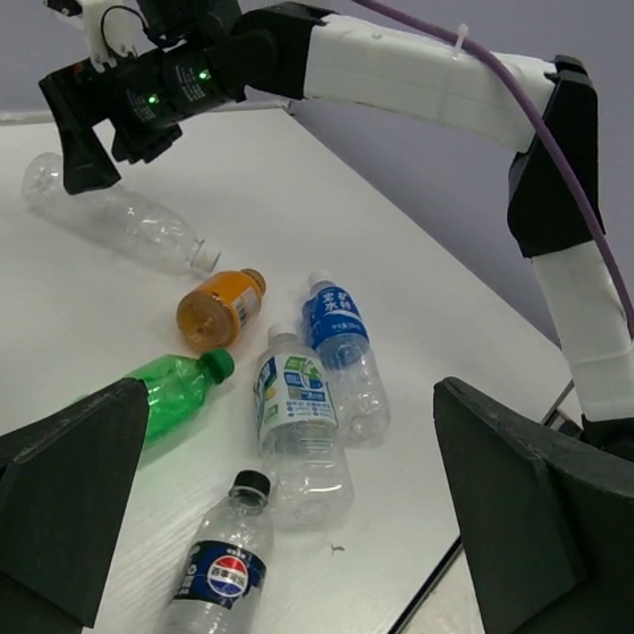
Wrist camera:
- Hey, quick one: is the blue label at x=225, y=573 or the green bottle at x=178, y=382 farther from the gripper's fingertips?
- the green bottle
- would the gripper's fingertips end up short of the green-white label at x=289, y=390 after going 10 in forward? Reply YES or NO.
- NO
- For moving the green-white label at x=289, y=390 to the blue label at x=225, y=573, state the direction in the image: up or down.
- down
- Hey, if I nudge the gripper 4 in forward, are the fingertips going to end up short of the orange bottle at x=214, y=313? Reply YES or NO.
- YES
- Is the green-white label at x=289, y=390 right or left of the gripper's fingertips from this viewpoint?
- left
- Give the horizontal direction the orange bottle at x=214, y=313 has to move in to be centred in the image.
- right
